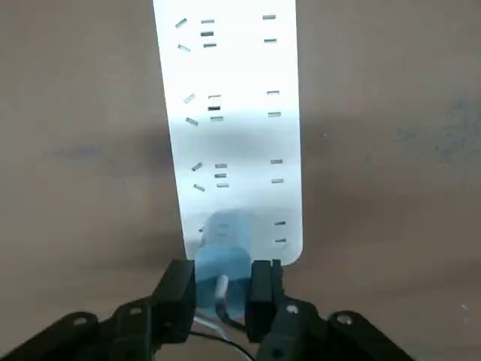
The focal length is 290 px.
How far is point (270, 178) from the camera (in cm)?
18.5
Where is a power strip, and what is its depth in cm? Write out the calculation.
Pixel: (229, 52)
Endpoints: (170, 133), (299, 129)
Span in the image = sqrt((299 - 170)**2 + (133 - 129)**2) = 129 px
Actual span ~ 7.9 cm
Depth = focal length * actual span / span in the image = 290 * 7.9 / 129 = 17.8 cm
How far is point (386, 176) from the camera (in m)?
0.212
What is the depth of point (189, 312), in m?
0.117
